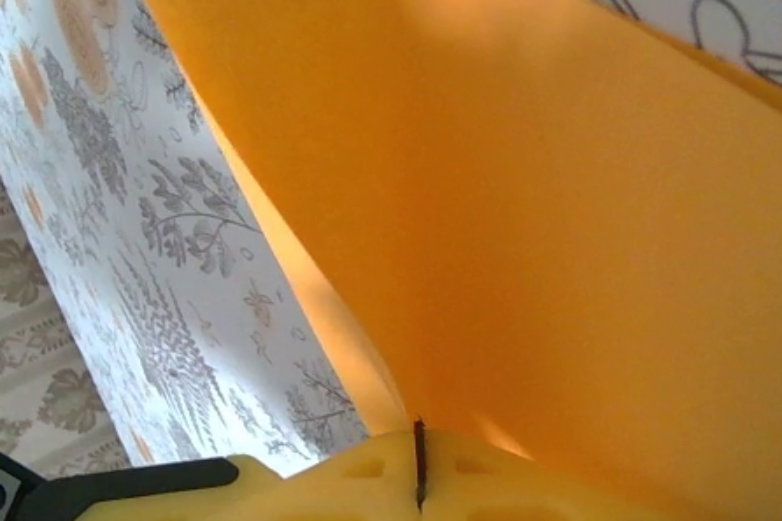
| gripper tip distance to the orange paper sheet at (572, 242) | 4.2cm. |
